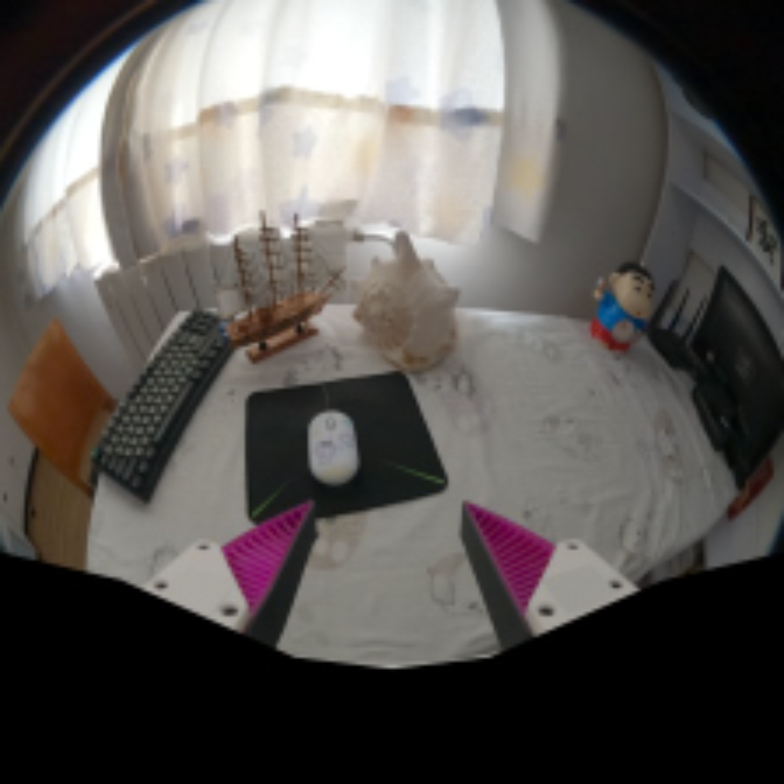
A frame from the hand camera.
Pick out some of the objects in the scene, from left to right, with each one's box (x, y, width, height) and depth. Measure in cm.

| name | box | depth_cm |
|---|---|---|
| black keyboard | [91, 312, 143, 188] | 32.7 |
| white radiator | [94, 228, 252, 143] | 63.3 |
| wooden model ship | [228, 214, 115, 146] | 44.0 |
| black mouse pad | [245, 371, 203, 151] | 39.7 |
| white computer mouse | [308, 410, 52, 76] | 34.0 |
| large conch shell | [354, 231, 104, 140] | 45.0 |
| cartoon boy figurine | [592, 262, 62, 92] | 49.9 |

